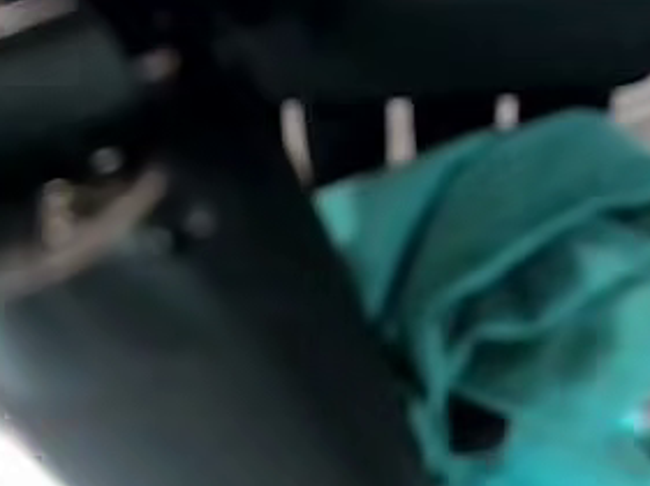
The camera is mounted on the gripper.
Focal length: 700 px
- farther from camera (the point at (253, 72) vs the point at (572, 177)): The point at (572, 177)
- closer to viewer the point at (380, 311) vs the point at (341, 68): The point at (341, 68)
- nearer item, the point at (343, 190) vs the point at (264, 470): The point at (264, 470)
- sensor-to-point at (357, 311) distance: 7.4 centimetres
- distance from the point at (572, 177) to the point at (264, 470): 6.0 centimetres
